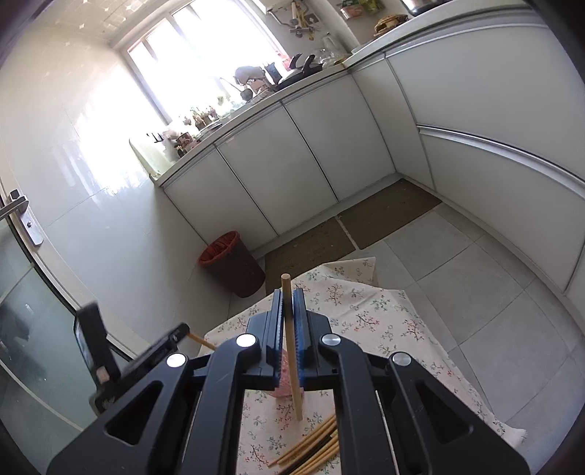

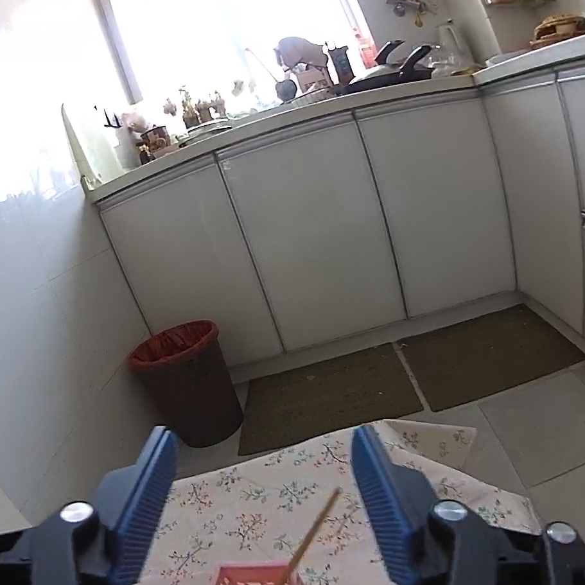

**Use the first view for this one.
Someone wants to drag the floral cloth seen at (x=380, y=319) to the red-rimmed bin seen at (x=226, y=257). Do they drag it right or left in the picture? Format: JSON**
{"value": "left"}

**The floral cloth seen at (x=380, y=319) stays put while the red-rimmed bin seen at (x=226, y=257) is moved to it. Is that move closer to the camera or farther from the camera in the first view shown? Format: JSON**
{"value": "closer"}

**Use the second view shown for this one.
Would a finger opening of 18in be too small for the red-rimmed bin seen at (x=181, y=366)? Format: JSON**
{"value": false}

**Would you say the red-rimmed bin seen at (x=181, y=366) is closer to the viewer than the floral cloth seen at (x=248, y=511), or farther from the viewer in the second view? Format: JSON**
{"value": "farther"}

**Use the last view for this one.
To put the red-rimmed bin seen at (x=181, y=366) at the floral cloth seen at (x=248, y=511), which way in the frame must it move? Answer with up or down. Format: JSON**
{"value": "down"}

